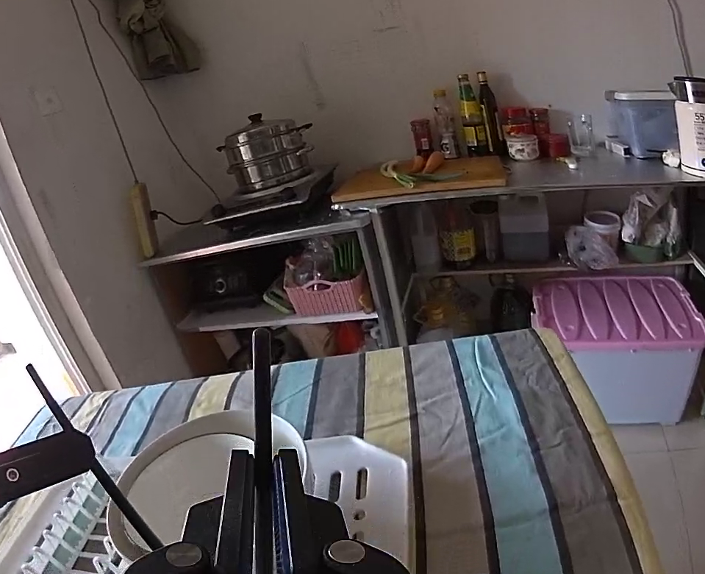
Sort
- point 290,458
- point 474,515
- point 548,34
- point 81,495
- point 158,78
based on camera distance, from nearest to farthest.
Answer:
1. point 290,458
2. point 474,515
3. point 81,495
4. point 548,34
5. point 158,78

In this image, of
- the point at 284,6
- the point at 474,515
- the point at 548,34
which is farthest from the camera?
the point at 284,6

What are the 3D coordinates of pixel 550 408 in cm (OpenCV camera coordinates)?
(18.7, 10.3, 37.9)

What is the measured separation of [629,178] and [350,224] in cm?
71.2

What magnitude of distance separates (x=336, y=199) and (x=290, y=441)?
2.889ft

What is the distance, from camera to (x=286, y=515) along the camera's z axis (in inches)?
3.33

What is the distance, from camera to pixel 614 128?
118.4 cm

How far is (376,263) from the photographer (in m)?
1.17

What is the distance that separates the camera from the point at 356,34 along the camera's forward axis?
4.327 ft

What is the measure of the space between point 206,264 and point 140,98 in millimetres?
634

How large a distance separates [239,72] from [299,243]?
0.67m

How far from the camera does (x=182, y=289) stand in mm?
1447

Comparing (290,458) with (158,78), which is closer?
(290,458)

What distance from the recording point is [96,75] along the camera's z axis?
45.47 inches

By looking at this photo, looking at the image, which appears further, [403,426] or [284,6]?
[284,6]

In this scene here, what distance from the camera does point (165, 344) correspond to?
138.0cm

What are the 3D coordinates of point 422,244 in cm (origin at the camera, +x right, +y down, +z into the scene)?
(22.2, -13.5, 141.7)

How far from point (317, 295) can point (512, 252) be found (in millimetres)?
631

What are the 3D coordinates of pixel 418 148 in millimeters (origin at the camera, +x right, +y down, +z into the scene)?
(223, -442, 1397)

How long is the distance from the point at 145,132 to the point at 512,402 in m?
1.40

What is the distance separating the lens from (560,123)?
1.26 m

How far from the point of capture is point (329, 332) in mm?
1566
